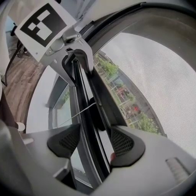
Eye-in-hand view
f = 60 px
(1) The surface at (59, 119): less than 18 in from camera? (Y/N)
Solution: N.
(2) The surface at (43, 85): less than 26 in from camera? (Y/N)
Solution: N.
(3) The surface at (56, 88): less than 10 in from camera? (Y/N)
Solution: N.
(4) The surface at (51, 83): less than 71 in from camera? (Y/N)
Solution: Y.
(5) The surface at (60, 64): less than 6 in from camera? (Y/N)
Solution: Y.
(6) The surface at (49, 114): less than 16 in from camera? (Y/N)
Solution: N.
